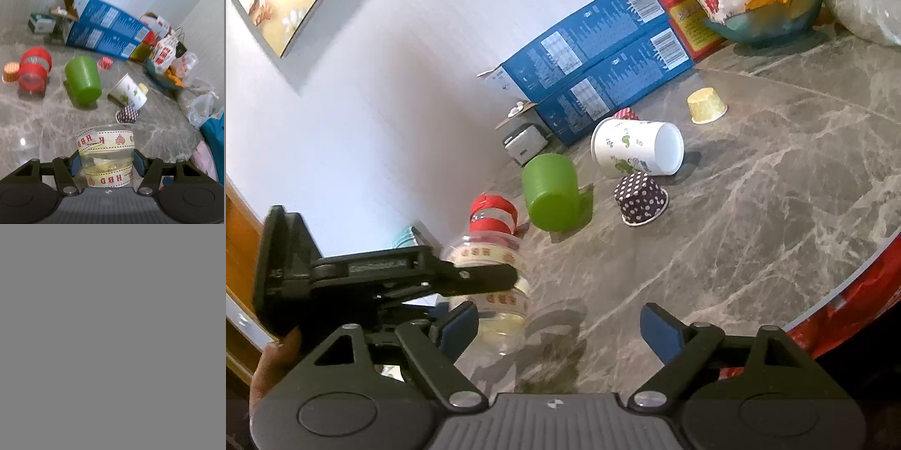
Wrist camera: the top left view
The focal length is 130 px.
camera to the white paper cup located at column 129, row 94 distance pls Approximately 11.5 inches.
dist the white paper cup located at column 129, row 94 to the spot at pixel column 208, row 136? Estimated: 20.6 inches.
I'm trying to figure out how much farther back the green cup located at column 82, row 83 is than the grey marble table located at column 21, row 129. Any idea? About 2.5 inches further away.
